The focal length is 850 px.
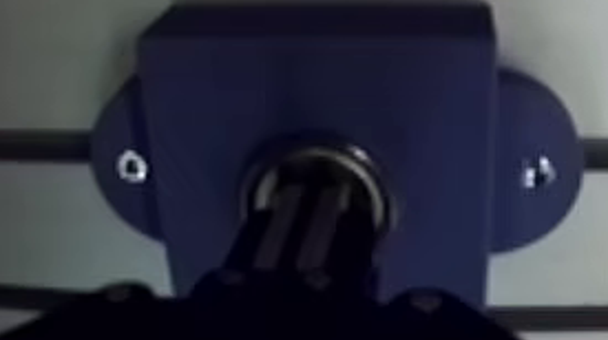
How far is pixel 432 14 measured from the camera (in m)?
0.178

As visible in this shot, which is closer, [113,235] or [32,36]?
[32,36]

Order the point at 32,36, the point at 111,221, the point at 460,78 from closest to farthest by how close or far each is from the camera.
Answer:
1. the point at 460,78
2. the point at 32,36
3. the point at 111,221

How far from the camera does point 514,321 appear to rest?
0.747 ft

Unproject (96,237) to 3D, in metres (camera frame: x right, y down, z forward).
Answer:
(-0.058, 0.019, 0.230)

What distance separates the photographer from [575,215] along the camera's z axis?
20.4cm

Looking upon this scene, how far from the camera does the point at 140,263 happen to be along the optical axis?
0.760 ft

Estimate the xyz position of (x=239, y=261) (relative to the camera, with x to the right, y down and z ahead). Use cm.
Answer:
(-1.2, 1.7, 15.5)

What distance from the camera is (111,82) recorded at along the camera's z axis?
209 millimetres

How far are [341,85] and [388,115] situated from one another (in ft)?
0.038

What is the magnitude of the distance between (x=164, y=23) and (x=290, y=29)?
0.030 m

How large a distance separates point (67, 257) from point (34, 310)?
27mm

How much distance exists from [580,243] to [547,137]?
0.122 ft

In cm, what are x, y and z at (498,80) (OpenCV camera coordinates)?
(4.3, -2.0, 18.4)

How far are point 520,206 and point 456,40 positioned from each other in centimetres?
4.8

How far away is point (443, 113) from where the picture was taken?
0.563 feet

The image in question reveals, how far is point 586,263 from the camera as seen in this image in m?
0.209

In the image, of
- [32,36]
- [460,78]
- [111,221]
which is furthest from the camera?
[111,221]

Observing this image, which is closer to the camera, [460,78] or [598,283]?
[460,78]

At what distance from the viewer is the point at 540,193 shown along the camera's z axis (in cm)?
19.0

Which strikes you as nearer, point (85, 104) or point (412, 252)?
point (412, 252)

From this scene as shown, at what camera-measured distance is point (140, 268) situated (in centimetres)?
23.2
